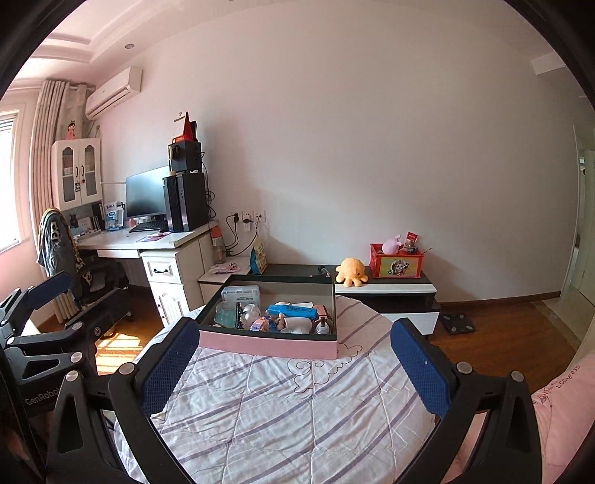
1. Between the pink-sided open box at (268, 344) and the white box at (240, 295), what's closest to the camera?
The pink-sided open box.
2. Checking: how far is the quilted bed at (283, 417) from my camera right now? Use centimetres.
27.1 cm.
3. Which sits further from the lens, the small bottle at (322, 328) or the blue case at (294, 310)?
The blue case.
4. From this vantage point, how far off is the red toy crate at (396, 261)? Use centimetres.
131.4 cm.
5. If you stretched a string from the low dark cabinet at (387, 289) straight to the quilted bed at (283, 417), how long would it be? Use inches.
43.5 in.
